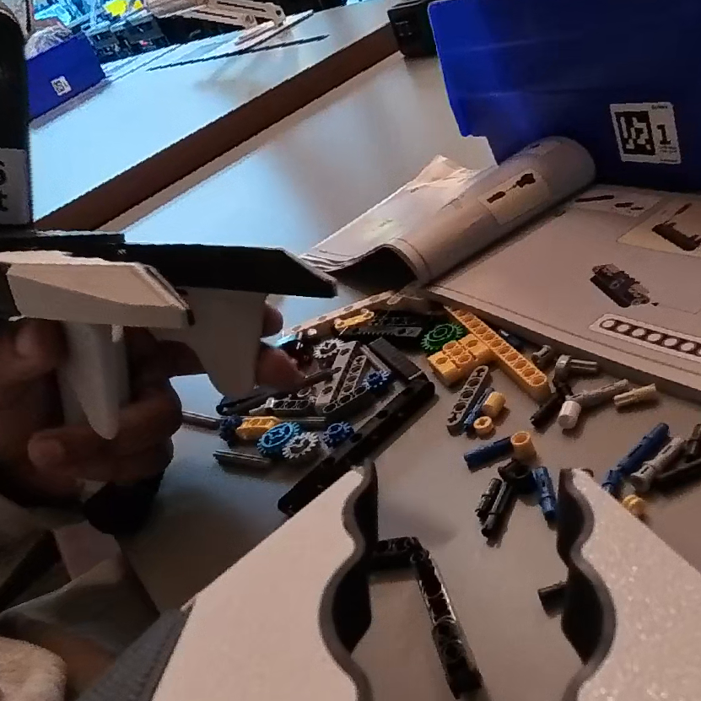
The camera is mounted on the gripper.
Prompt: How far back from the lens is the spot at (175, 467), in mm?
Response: 358 mm

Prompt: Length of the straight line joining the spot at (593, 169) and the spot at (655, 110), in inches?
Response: 2.1 in

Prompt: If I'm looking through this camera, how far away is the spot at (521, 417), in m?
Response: 0.270 m

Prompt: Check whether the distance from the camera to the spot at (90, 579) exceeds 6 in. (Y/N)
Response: Y

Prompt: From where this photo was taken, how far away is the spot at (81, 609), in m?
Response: 0.303 m

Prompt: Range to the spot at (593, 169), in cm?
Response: 40.6 cm

